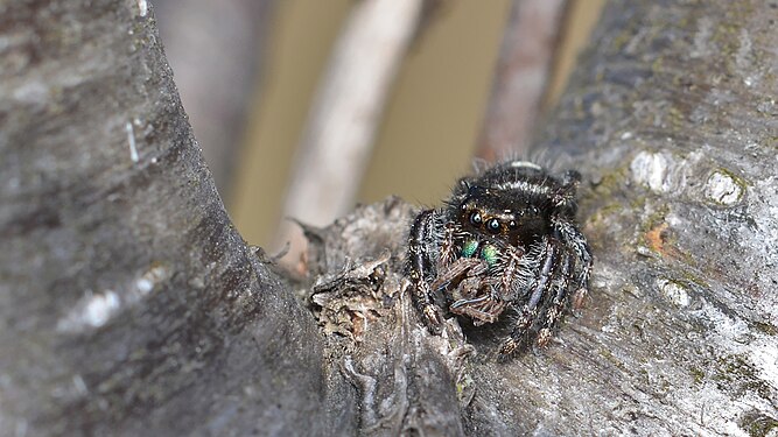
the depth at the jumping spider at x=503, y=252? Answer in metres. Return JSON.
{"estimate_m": 0.075}
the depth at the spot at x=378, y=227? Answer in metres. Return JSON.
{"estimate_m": 0.081}
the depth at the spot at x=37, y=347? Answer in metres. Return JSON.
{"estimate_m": 0.054}
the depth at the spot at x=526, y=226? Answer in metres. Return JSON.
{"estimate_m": 0.078}
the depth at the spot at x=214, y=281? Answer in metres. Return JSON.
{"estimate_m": 0.061}
